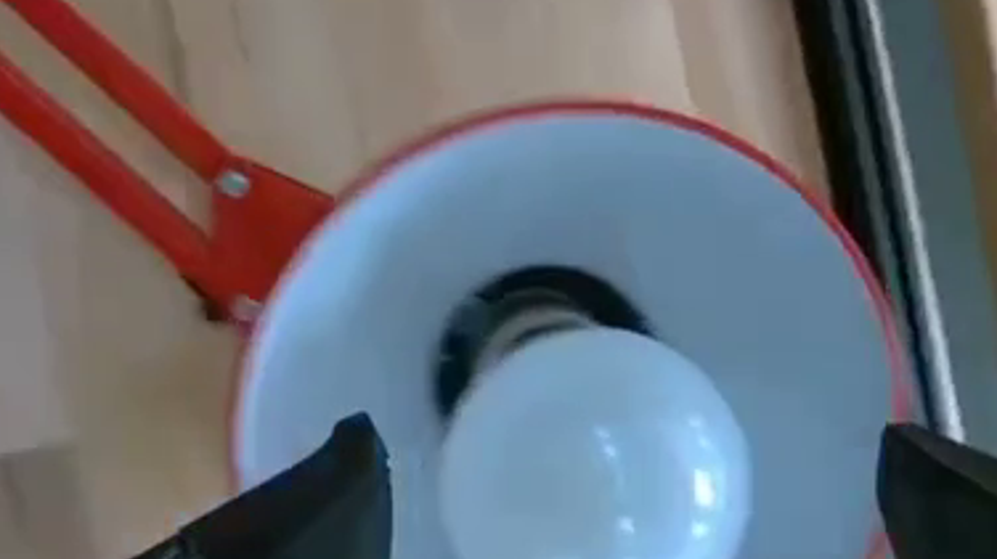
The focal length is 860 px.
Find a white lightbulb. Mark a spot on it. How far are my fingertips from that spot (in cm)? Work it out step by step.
Where the fingertips would meet: at (645, 464), depth: about 10.9 cm
White lightbulb: at (595, 491), depth: about 15.4 cm
Ahead = object depth - fingertip depth = 15.4 - 10.9 = 4.5 cm
Right of the fingertips: about -0.5 cm
Down from the fingertips: about 1.3 cm
Distance = sqrt(ahead^2 + right^2 + down^2) = sqrt(4.5^2 + (-0.5)^2 + 1.3^2) = 4.7 cm
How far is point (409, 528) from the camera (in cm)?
17.2
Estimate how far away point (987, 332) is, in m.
0.404
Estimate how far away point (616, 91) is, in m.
0.303
